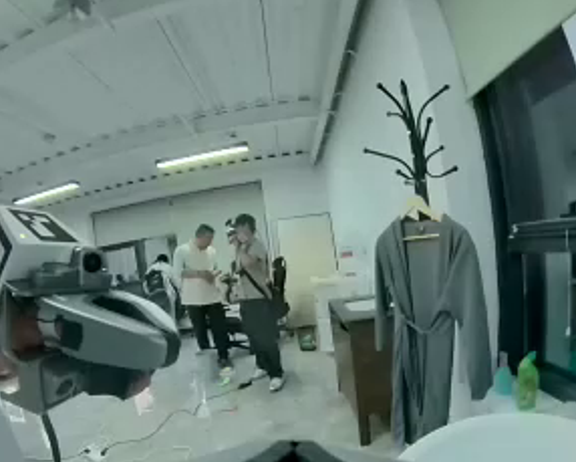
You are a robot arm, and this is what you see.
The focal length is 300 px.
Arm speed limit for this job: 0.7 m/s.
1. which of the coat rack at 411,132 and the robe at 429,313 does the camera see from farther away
coat rack
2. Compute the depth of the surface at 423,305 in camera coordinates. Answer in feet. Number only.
3.2
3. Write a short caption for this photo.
A room seen from a robot camera
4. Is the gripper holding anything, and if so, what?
No, the gripper doesn't appear to be holding anything.
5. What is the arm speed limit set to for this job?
The arm speed limit is set to 0.7 m/s.
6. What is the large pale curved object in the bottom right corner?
A white rounded surface, perhaps a basin or table
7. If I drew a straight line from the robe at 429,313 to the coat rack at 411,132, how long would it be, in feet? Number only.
2.2
